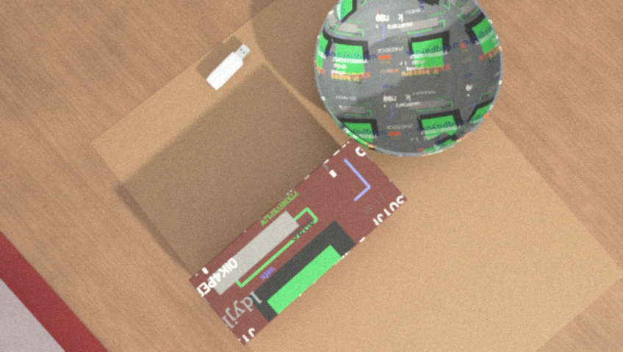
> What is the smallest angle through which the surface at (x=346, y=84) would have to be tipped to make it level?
30 deg
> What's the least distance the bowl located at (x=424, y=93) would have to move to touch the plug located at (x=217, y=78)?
6.5 cm
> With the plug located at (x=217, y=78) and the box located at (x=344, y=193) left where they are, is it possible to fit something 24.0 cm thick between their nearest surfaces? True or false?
false
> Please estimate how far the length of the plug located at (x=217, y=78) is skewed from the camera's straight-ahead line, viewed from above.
42 deg
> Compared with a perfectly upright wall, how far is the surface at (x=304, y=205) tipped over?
90 deg
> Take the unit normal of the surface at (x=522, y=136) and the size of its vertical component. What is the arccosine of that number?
0 deg
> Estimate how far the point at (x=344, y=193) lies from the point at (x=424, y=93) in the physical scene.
13.4 cm
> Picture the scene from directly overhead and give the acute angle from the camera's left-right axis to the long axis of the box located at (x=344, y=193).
41 deg
